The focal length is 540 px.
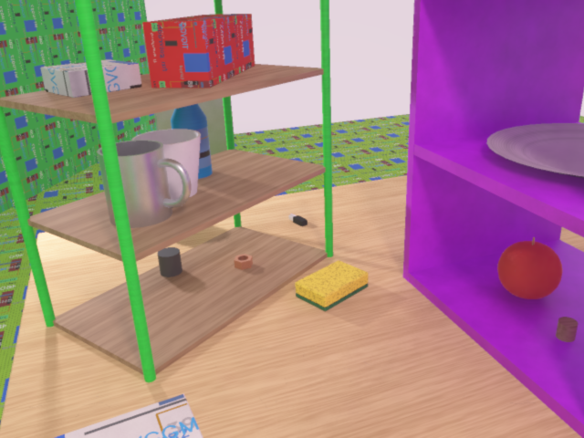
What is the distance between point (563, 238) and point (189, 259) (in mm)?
634

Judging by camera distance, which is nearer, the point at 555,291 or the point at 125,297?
the point at 555,291

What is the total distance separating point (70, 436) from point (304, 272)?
525 millimetres

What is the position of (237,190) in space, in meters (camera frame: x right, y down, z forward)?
(-0.074, -0.039, 0.747)

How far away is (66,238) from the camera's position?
2.084 feet

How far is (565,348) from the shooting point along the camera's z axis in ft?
2.010

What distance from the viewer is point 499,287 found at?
2.438ft

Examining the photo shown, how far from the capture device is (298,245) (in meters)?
0.918

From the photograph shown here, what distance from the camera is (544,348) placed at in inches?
24.20

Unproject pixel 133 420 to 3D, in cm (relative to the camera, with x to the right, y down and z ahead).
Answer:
(-10.1, 12.9, 35.3)

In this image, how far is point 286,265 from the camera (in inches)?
33.44

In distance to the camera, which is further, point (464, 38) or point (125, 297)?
point (125, 297)

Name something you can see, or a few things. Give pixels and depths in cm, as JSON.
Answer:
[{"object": "nut", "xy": [243, 261], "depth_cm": 84.1}, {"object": "box", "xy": [78, 81], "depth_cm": 61.3}, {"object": "cylinder", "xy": [567, 328], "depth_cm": 61.7}]

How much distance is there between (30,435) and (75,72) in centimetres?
38.2

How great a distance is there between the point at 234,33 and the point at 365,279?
0.386 meters

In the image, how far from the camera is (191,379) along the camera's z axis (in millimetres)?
622

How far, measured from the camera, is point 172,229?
2.071 feet

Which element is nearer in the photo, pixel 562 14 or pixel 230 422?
pixel 230 422
